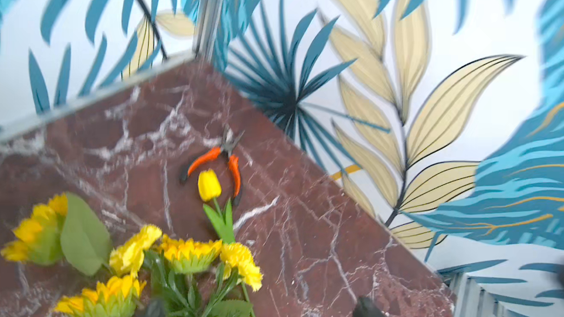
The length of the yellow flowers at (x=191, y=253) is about 6.9 cm.
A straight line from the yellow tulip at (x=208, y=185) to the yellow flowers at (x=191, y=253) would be 11.7 cm long.
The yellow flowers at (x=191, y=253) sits 37.2 cm from the camera.
